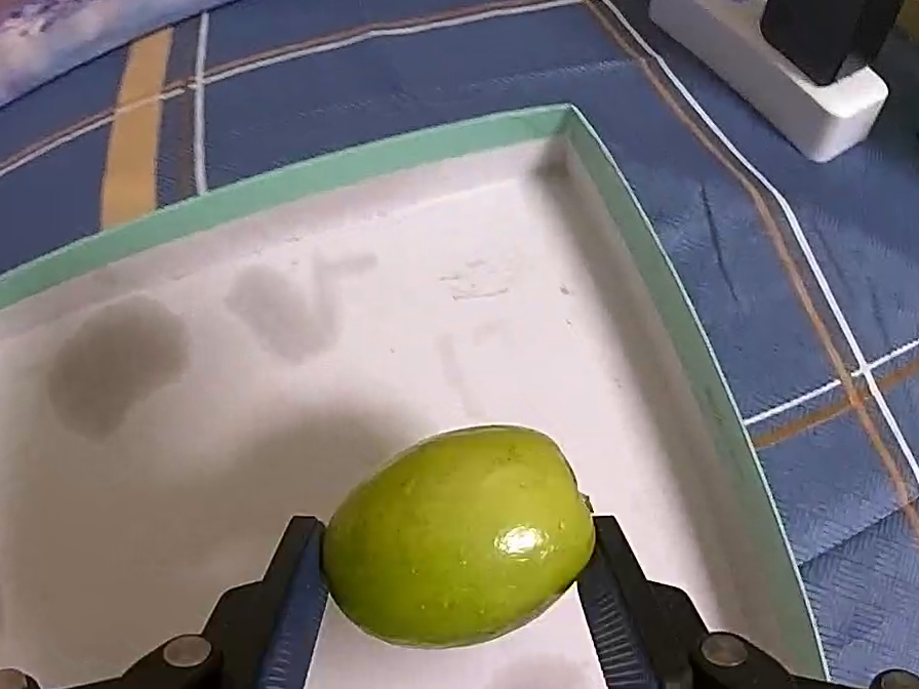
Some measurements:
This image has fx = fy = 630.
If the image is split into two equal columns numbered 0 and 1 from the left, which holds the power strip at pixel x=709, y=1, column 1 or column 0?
column 1
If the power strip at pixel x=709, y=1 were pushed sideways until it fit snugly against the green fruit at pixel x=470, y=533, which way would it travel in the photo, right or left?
left
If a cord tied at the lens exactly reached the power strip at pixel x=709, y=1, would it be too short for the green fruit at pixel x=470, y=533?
no
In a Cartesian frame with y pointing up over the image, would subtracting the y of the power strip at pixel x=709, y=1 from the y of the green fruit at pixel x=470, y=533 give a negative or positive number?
negative
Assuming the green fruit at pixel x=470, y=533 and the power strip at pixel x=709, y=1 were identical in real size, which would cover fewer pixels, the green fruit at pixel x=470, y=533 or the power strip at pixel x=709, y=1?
the power strip
